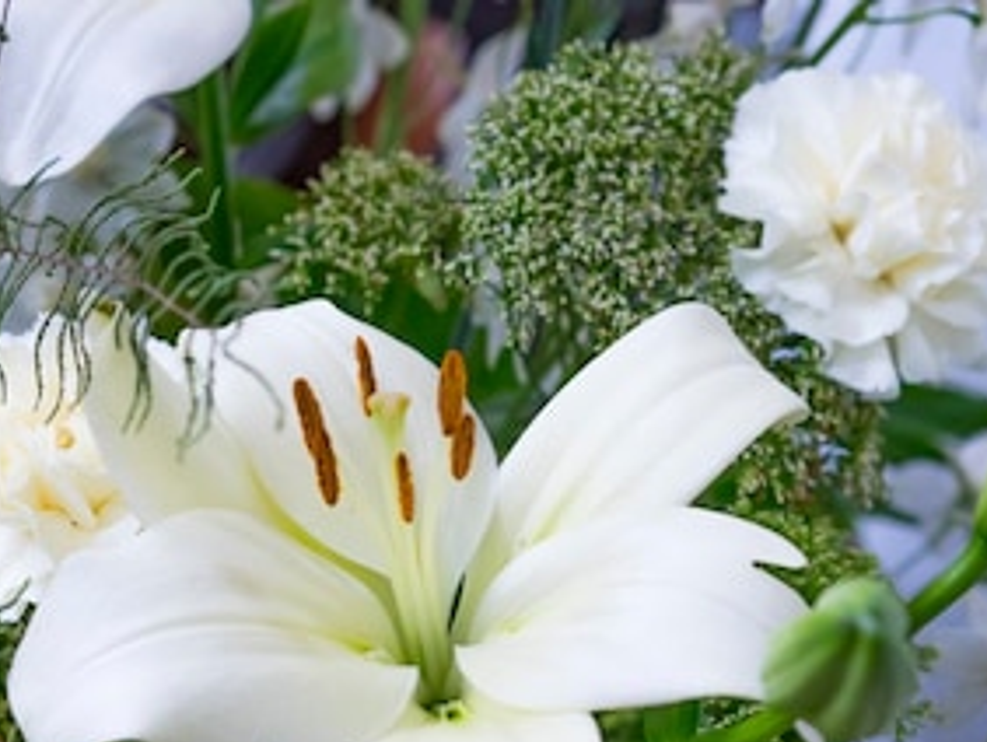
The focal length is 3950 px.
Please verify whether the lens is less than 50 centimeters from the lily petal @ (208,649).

nope

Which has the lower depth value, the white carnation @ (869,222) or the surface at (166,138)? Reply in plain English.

The white carnation @ (869,222) is closer.

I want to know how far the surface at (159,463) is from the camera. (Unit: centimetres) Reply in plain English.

78.8 centimeters from the camera.

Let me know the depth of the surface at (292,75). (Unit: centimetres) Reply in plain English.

That's 109.4 centimeters.

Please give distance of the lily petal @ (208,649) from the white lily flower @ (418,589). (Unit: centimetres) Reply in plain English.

It comes to 7.1 centimeters.

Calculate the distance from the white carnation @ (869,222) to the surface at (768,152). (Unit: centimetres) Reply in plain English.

It's about 2.9 centimeters.

